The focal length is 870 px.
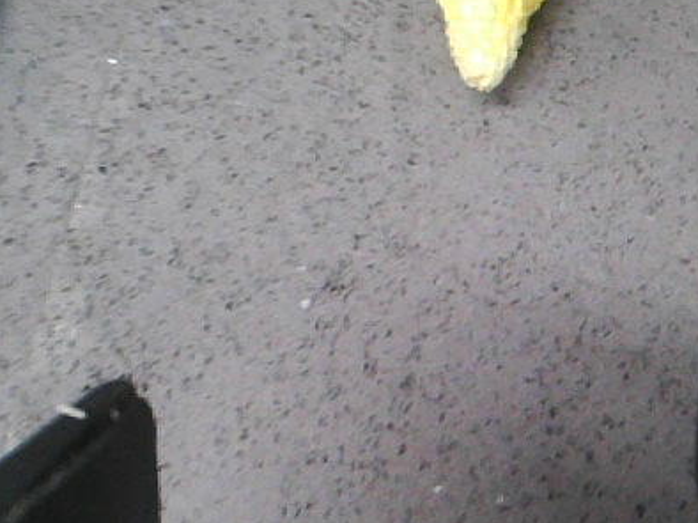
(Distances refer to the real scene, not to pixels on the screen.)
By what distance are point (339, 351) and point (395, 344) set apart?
1.6cm

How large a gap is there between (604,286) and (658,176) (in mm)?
40

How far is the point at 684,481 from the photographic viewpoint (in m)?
0.236

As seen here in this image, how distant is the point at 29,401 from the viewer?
25.8 cm

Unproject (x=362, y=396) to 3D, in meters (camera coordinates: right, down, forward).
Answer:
(0.004, 0.038, 0.250)

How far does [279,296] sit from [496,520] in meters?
0.087

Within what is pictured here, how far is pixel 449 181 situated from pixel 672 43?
0.089 m

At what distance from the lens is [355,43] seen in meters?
0.285

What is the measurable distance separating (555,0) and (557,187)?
0.223ft

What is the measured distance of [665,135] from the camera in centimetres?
26.6

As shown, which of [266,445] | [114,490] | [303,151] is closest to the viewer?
[114,490]

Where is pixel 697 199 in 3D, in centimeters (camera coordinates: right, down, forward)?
(10.6, -1.9, 25.9)

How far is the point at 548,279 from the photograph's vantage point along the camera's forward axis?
0.838ft

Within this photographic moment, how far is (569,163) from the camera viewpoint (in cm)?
26.6

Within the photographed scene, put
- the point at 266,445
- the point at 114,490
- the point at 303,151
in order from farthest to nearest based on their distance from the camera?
1. the point at 303,151
2. the point at 266,445
3. the point at 114,490

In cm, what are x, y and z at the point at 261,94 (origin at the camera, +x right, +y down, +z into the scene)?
(-2.8, -5.4, 28.2)

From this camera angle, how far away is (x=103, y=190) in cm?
27.6

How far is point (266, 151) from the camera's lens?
0.276 meters

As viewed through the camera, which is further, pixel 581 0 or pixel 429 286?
pixel 581 0

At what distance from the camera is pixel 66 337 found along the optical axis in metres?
0.263

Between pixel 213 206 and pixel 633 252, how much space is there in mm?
128

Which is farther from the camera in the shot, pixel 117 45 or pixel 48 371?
pixel 117 45
